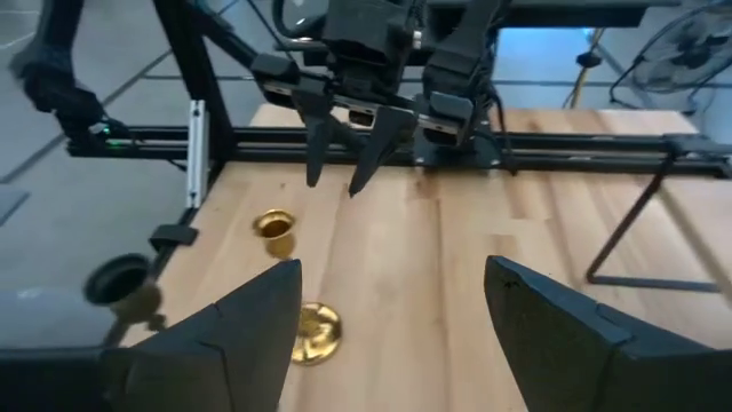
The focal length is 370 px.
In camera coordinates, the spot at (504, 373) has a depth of 33.9 cm.
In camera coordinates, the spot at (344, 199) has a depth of 51.6 cm.
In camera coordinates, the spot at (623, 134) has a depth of 59.2 cm.
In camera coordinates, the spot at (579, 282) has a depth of 40.5 cm.
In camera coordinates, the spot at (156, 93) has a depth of 251.1 cm.
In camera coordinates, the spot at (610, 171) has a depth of 52.8 cm.
